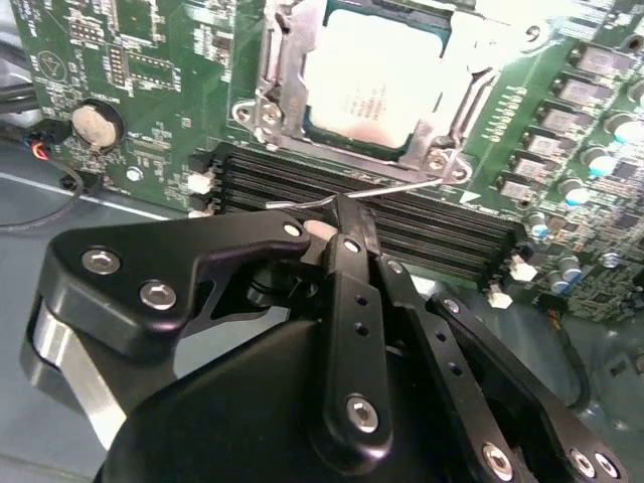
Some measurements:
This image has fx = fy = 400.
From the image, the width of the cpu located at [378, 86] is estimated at 0.048 meters.
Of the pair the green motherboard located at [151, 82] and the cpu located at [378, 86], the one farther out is the green motherboard.
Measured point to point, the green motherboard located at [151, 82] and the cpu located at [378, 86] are 0.096 meters apart.
